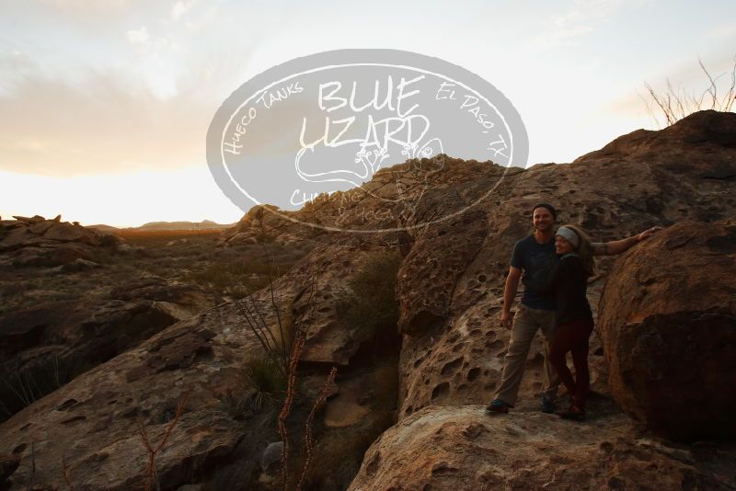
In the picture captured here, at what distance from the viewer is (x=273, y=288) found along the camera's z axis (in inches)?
378

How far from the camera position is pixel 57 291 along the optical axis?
15211 millimetres

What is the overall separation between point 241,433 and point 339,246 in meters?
4.57

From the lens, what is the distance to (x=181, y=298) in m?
11.1

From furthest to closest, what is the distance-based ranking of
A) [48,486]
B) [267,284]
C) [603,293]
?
[267,284], [48,486], [603,293]

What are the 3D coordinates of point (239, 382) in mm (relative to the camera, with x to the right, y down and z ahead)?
(-1912, 2049, 6730)

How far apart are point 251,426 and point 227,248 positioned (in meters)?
22.6

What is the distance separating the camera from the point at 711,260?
2.79 metres

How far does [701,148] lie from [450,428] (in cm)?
714

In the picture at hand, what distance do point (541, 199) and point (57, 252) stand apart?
69.1ft

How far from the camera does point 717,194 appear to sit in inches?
252

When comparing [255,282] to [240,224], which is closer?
[255,282]

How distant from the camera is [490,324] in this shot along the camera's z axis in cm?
510

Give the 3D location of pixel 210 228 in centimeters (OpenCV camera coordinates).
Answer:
(-430, -46, 1232)

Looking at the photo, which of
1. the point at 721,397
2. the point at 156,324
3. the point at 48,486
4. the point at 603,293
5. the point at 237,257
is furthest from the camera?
the point at 237,257

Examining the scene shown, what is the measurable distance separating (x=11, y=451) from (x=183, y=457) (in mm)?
2362

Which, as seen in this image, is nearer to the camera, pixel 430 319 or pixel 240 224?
pixel 430 319

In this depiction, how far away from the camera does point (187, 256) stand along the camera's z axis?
25656 mm

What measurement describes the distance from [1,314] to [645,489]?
49.6 ft

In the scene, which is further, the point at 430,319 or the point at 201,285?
the point at 201,285

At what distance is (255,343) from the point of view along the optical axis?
7.67m

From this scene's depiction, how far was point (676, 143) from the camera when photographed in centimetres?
769

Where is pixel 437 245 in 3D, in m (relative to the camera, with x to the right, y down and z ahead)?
(1.07, -0.01, 6.94)
